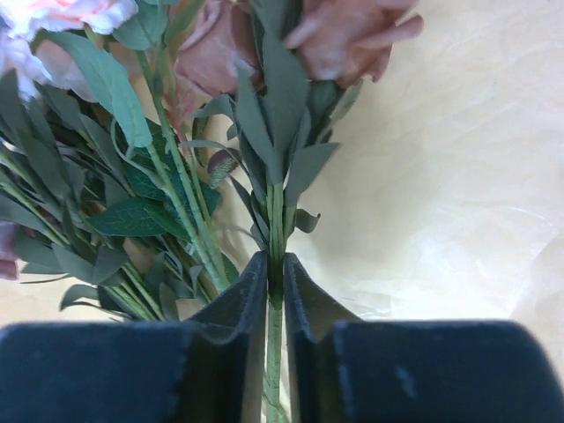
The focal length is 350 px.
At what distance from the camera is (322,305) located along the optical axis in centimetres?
8.8

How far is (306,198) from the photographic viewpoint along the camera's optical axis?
0.622 feet

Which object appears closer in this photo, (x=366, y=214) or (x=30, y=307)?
(x=366, y=214)

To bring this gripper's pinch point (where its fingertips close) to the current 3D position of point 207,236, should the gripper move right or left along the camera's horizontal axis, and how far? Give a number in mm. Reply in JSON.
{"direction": "left", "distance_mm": 37}

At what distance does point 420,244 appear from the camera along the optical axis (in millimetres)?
170

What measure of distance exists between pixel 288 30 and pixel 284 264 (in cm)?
8.7

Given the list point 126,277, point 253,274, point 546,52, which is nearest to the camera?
point 253,274

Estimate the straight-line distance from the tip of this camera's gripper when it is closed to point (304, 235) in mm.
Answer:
44

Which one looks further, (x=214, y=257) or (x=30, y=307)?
(x=30, y=307)

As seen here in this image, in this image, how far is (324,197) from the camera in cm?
18.6

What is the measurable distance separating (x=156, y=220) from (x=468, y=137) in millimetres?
159

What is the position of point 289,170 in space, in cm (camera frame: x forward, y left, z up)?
(14.0, -0.4, 1.7)

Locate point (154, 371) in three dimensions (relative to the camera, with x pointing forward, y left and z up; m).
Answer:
(0.032, 0.012, -0.015)

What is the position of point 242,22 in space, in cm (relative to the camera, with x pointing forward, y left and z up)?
(12.5, 1.4, 7.0)

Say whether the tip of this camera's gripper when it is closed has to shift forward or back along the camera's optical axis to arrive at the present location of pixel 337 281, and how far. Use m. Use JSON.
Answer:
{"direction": "forward", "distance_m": 0.036}

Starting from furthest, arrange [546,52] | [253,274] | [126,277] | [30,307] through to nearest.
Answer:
[30,307] > [126,277] > [546,52] > [253,274]

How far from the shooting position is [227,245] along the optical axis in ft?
0.670

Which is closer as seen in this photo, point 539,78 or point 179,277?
point 539,78

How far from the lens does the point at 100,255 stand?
0.540 ft

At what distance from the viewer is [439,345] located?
3.3 cm

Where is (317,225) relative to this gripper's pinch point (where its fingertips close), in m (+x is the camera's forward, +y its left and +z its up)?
(0.038, -0.022, 0.014)

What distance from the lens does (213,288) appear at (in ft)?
0.653

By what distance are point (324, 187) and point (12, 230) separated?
0.571 feet

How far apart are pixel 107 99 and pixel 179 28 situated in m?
0.055

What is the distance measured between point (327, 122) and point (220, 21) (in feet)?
0.179

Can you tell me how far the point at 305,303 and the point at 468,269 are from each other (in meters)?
0.111

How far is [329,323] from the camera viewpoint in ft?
0.248
